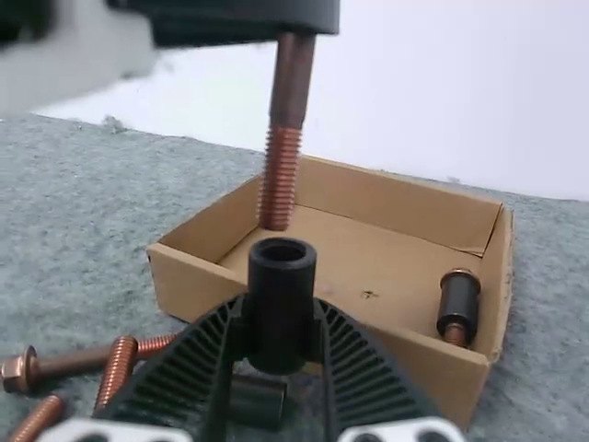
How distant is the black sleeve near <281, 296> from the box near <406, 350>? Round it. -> About 7 centimetres.
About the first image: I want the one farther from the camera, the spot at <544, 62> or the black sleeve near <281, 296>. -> The farther one is the spot at <544, 62>.
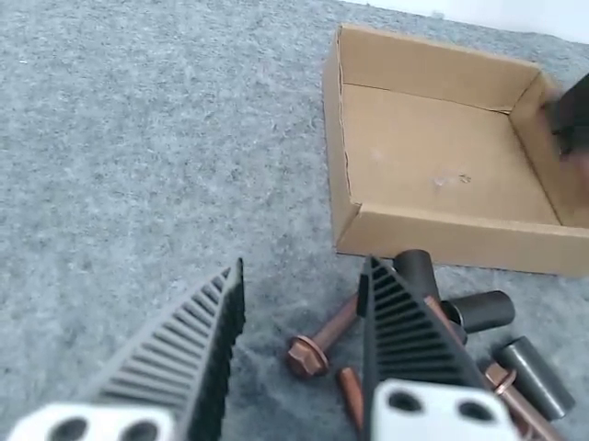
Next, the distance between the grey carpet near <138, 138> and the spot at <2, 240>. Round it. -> Best guess: 9 centimetres.
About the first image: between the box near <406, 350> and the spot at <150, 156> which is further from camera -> I think the spot at <150, 156>.
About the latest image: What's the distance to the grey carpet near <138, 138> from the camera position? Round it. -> It's roughly 23 centimetres from the lens.
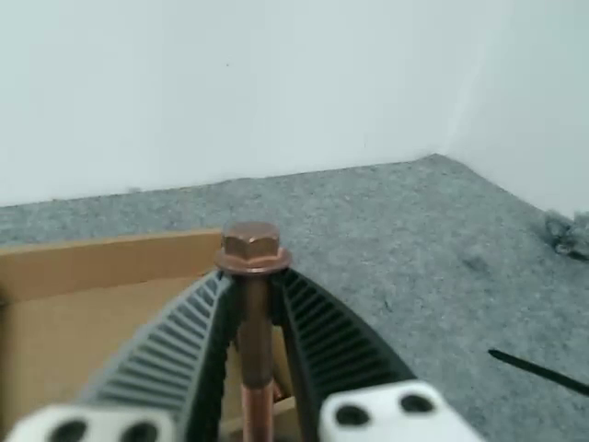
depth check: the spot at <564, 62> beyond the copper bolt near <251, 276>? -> Yes
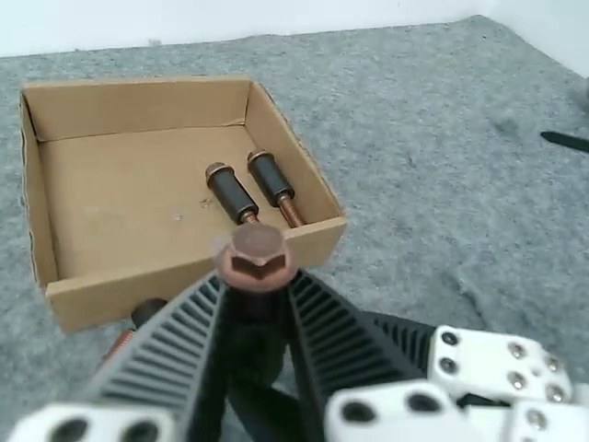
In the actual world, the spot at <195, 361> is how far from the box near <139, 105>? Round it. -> My estimate is 24 centimetres.
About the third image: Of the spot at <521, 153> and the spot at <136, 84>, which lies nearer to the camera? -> Looks like the spot at <136, 84>.
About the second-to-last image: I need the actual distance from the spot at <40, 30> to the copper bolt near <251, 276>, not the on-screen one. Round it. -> Looks like 30 centimetres.
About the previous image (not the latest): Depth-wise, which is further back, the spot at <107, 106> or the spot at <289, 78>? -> The spot at <289, 78> is the more distant one.
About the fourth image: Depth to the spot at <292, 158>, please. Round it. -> Looks like 28 centimetres.
